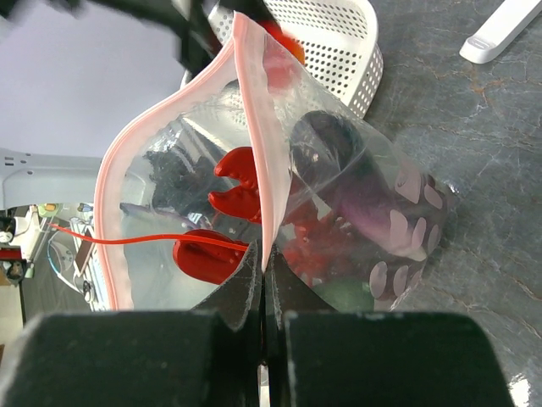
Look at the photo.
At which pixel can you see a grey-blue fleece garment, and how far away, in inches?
No grey-blue fleece garment in view, so I can't say.
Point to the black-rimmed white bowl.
This photo doesn't show any black-rimmed white bowl.
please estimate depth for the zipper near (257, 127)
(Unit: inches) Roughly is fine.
5 inches.
